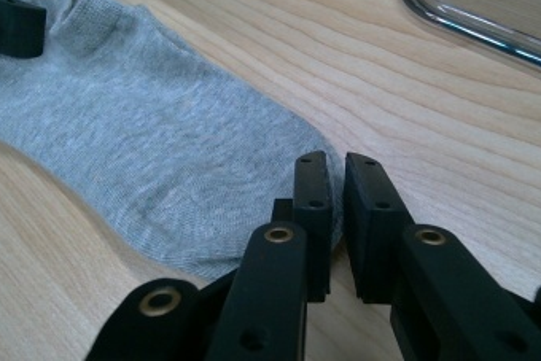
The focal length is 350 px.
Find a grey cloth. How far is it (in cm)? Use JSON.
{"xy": [156, 134], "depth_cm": 12.8}
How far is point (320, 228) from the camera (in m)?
0.075
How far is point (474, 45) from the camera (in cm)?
14.5
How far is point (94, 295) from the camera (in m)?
0.114
